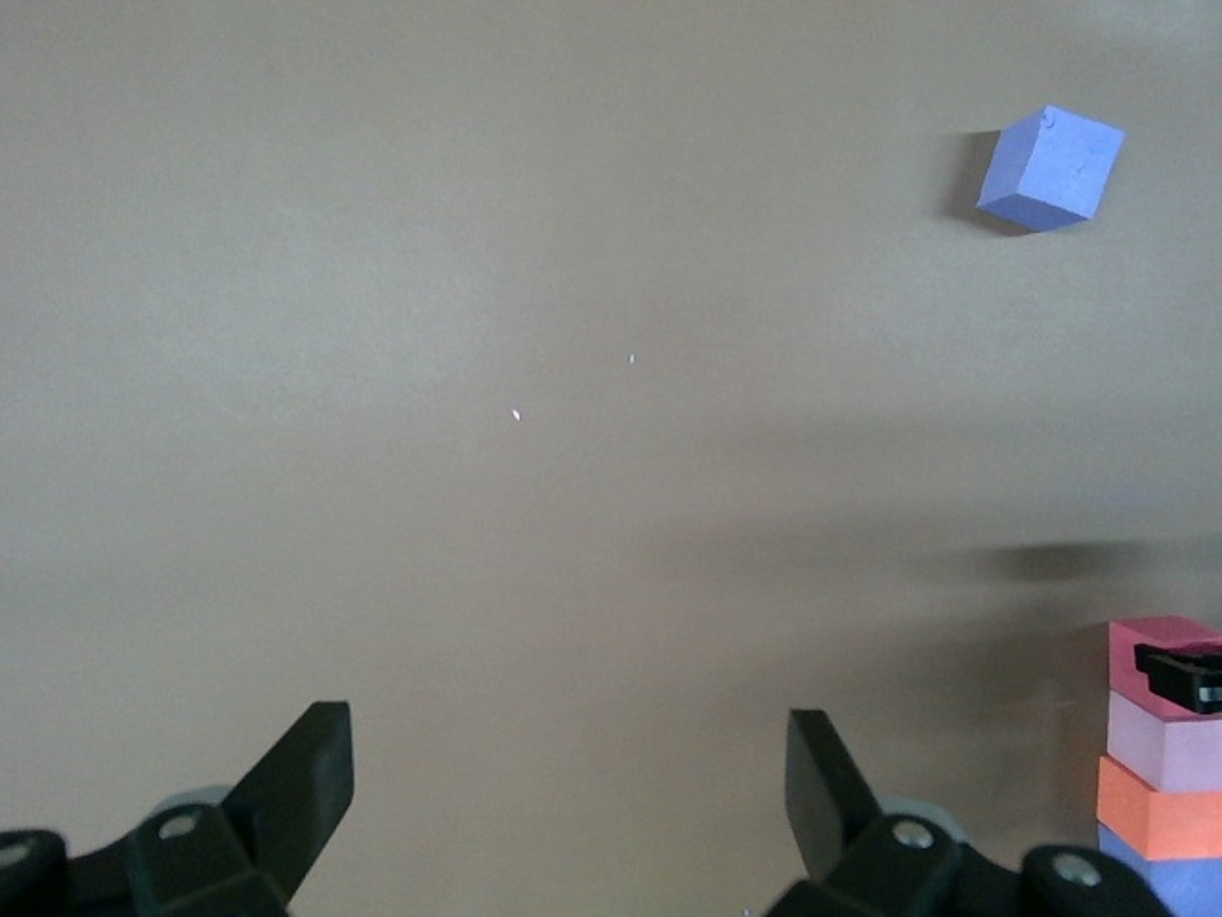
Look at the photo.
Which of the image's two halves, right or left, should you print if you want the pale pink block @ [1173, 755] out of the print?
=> left
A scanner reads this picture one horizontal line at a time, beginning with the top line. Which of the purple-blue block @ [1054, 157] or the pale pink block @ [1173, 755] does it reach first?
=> the purple-blue block
